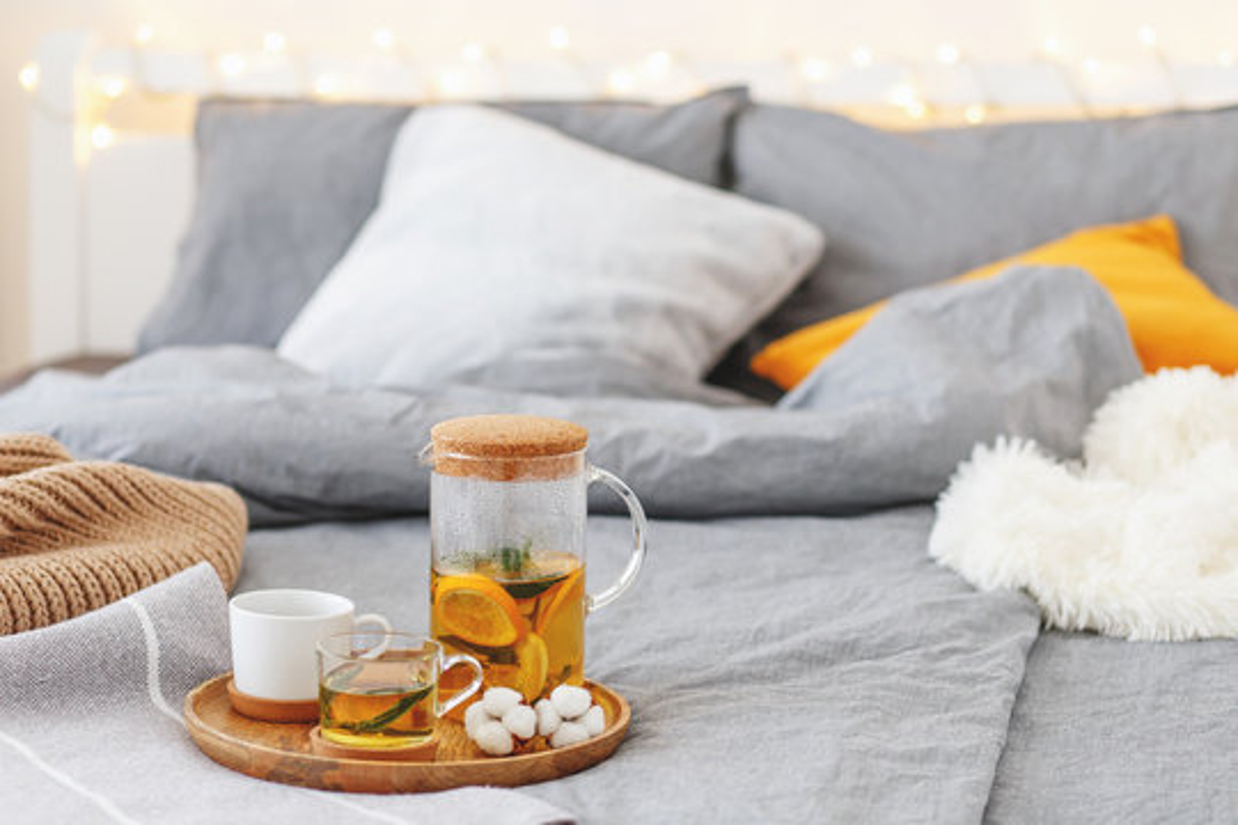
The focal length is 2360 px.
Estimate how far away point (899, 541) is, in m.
2.107
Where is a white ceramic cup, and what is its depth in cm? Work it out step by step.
Location: (285, 640)
Endpoints: (232, 672), (351, 603)
Span in the image = sqrt((351 - 232)^2 + (672 - 603)^2) = 138 px
Physical span: about 9.0 cm
Distance = focal length * physical span / span in the image = 2360 * 9.0 / 138 = 153.9 cm
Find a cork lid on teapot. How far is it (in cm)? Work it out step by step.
Location: (507, 448)
Endpoints: (432, 448), (583, 448)
Span in the image = 583 - 432 = 151 px
Physical span: about 10.1 cm
Distance = focal length * physical span / span in the image = 2360 * 10.1 / 151 = 157.9 cm
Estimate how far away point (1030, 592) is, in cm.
192.6
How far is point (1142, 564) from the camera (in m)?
1.920
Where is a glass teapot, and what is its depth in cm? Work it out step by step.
Location: (516, 546)
Endpoints: (507, 415), (528, 700)
Span in the image = sqrt((528 - 507)^2 + (700 - 415)^2) = 286 px
Physical span: about 18.9 cm
Distance = focal length * physical span / span in the image = 2360 * 18.9 / 286 = 156.0 cm
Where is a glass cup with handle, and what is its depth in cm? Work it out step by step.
Location: (386, 688)
Endpoints: (319, 697), (480, 674)
Span in the image = sqrt((480 - 319)^2 + (697 - 674)^2) = 163 px
Physical span: about 10.1 cm
Distance = focal length * physical span / span in the image = 2360 * 10.1 / 163 = 146.2 cm
